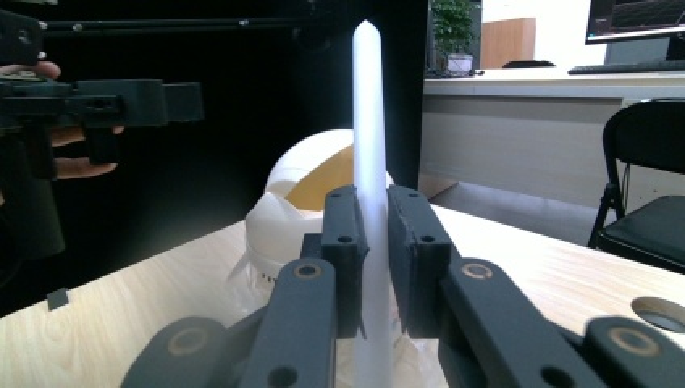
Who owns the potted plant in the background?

I can't tell from the photo who owns the potted plant.

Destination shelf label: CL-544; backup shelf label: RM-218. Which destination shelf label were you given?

The destination shelf label is CL-544.

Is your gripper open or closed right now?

My gripper is closed around a long white object.

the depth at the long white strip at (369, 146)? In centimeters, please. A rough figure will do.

12

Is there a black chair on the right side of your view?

Yes, there is a black chair on the right.

